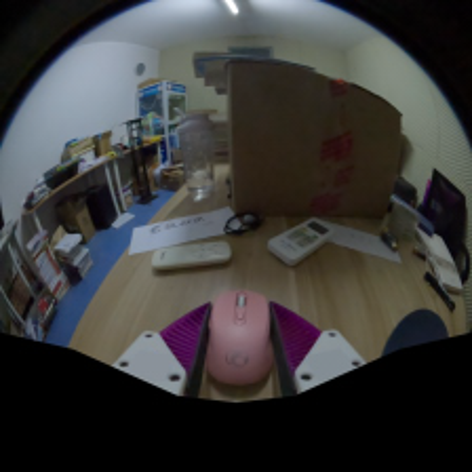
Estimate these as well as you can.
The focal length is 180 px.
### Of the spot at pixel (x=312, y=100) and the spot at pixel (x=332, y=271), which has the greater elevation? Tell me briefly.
It's the spot at pixel (x=312, y=100).

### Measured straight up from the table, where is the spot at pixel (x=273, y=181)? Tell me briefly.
It's 7.9cm up.

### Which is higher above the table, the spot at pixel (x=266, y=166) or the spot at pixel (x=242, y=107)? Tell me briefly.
The spot at pixel (x=242, y=107) is higher.

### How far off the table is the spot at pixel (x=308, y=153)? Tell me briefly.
It's 13.8cm up.

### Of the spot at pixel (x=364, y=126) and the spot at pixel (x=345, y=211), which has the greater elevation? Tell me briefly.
The spot at pixel (x=364, y=126) is higher.

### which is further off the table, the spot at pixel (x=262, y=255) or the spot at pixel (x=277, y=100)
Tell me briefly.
It's the spot at pixel (x=277, y=100).

